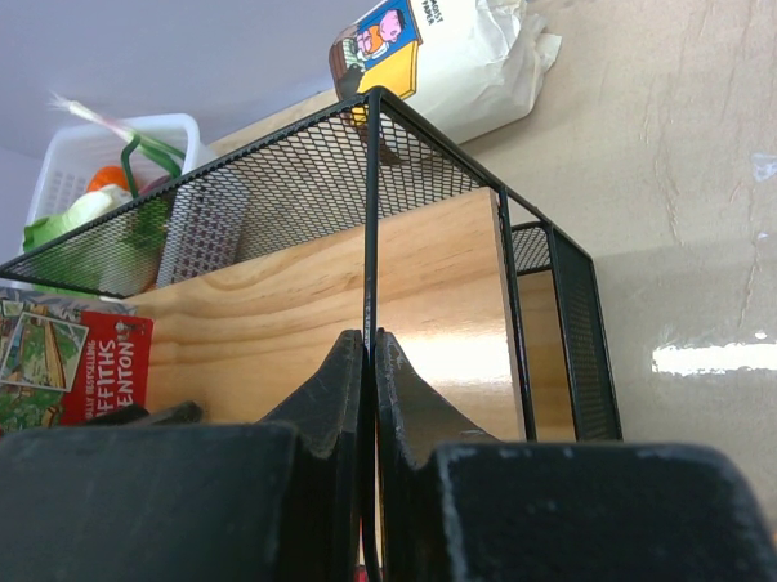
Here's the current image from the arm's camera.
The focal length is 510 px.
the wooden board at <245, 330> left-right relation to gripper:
left
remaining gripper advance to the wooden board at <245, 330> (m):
0.075
